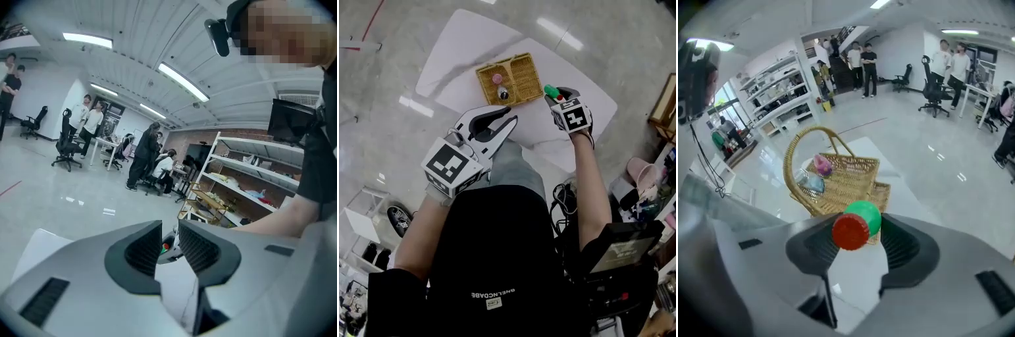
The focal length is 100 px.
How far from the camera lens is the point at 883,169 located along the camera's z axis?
0.47 meters

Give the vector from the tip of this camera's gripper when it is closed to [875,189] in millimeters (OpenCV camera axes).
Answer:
(105, 35, 282)

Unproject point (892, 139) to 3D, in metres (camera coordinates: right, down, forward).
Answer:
(0.624, -0.410, 1.236)

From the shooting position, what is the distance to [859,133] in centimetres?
151.7

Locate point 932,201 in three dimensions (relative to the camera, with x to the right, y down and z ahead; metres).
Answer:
(0.718, 0.292, 0.621)

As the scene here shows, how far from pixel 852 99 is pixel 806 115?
1.70 metres

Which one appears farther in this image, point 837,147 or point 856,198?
point 837,147

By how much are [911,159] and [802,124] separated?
2865mm

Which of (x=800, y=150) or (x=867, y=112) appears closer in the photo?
(x=800, y=150)

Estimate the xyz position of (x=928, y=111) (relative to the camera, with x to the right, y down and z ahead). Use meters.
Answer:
(1.743, -1.257, 1.498)

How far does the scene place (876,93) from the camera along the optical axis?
2817 millimetres

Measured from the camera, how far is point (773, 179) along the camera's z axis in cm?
142.8

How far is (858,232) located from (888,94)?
4.05m

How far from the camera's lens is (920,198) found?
68.1 centimetres

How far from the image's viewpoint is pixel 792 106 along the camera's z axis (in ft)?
3.20

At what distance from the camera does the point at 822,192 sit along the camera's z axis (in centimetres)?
24.6

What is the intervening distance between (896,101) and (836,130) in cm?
193.0

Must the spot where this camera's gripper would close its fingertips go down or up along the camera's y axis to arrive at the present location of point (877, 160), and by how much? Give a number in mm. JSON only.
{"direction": "up", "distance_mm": 69}

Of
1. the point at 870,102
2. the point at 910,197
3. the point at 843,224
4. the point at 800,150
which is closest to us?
the point at 843,224

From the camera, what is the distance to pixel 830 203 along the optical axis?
22.2 cm

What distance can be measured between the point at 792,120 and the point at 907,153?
118.55 inches

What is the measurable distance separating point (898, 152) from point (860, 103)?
2293 mm

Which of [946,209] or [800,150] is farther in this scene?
[800,150]

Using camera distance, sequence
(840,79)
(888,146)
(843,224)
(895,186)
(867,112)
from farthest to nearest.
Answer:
(840,79) → (867,112) → (888,146) → (895,186) → (843,224)

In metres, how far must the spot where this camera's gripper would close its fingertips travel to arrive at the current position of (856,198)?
0.10

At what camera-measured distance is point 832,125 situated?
1.97m

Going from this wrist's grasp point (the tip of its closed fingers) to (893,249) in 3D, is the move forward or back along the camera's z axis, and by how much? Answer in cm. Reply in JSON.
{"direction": "back", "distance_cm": 3.6}
